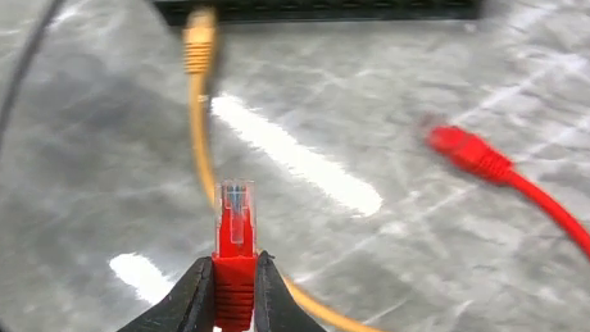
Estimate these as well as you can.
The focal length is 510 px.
[INFO] real length of the red plug near (463, 148) (cm): 4
[INFO] estimated depth of the red plug near (463, 148) (cm): 22
